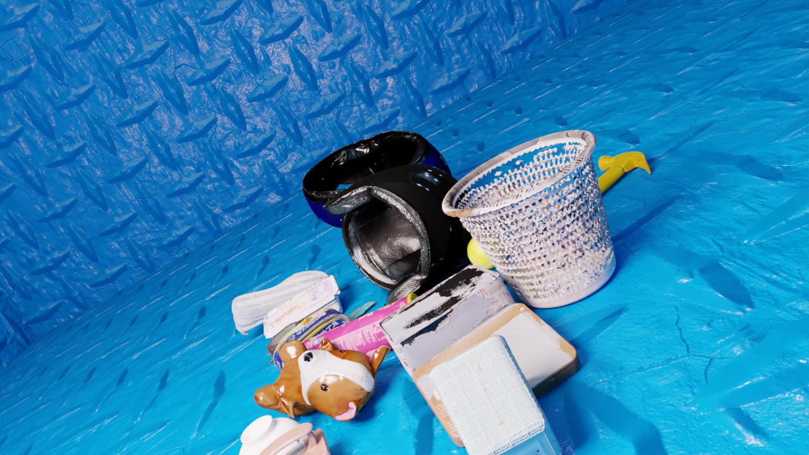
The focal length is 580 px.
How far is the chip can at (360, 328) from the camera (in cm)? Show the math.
Opposite edges: (305, 346), (416, 296)
Real span across the view ≈ 19.8 cm
Span in pixels = √((416 − 305)² + (346 − 296)²) = 122 px
Distance = focal length × real span / span in pixels = 580 × 19.8 / 122 = 94.1 cm
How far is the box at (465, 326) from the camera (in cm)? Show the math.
Opposite edges: (434, 415), (560, 334)
Real span across the view ≈ 19.6 cm
Span in pixels = √((560 − 434)² + (415 − 334)²) = 150 px
Distance = focal length × real span / span in pixels = 580 × 19.6 / 150 = 75.8 cm
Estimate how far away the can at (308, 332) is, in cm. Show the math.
Opposite edges: (272, 362), (342, 313)
Real span across the view ≈ 15.3 cm
Span in pixels = √((342 − 272)² + (362 − 313)²) = 85 px
Distance = focal length × real span / span in pixels = 580 × 15.3 / 85 = 104.4 cm
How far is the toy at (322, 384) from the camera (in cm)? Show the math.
Opposite edges: (254, 398), (390, 348)
Real span across the view ≈ 21.2 cm
Span in pixels = √((390 − 254)² + (398 − 348)²) = 145 px
Distance = focal length × real span / span in pixels = 580 × 21.2 / 145 = 84.8 cm
